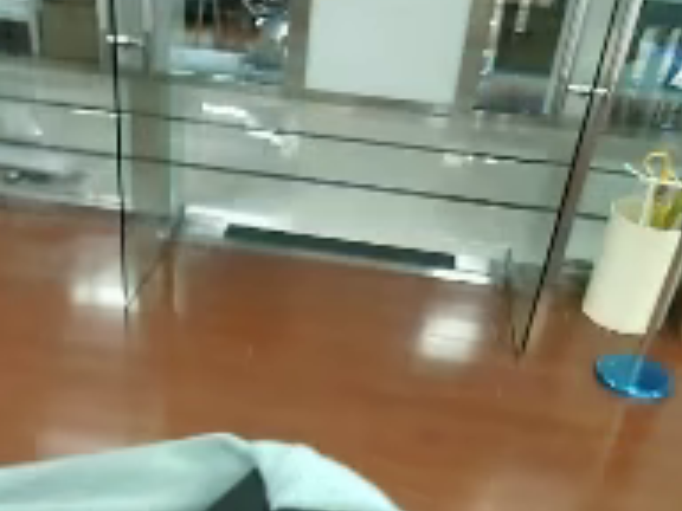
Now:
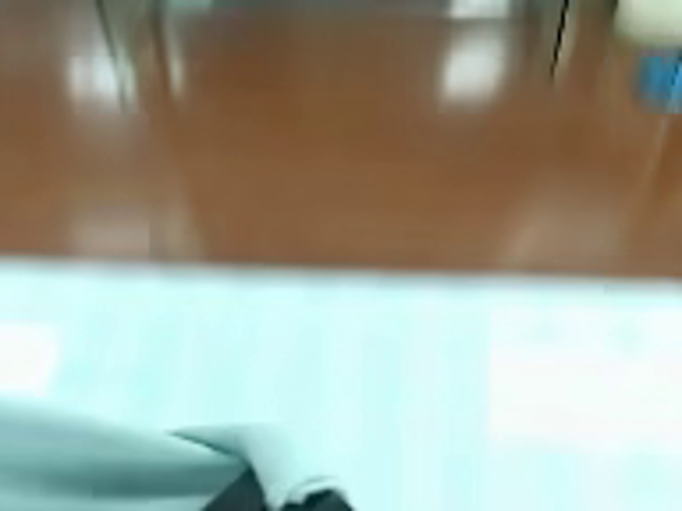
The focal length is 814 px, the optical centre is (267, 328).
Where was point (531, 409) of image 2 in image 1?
out of view
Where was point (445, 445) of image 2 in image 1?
out of view
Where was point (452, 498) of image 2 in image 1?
out of view
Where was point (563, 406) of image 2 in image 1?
out of view
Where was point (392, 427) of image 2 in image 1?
out of view
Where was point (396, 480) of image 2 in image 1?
out of view
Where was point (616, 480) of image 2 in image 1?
out of view
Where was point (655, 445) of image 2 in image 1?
out of view
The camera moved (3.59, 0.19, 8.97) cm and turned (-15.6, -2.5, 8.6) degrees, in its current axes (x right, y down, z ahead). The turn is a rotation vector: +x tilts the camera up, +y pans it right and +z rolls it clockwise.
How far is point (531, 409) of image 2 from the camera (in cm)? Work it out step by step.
Same point in image 1: out of view, so can't triangulate
Depth by eye: about 77.3 cm
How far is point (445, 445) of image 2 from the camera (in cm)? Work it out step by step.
Same point in image 1: out of view, so can't triangulate
Depth by eye: about 75.2 cm
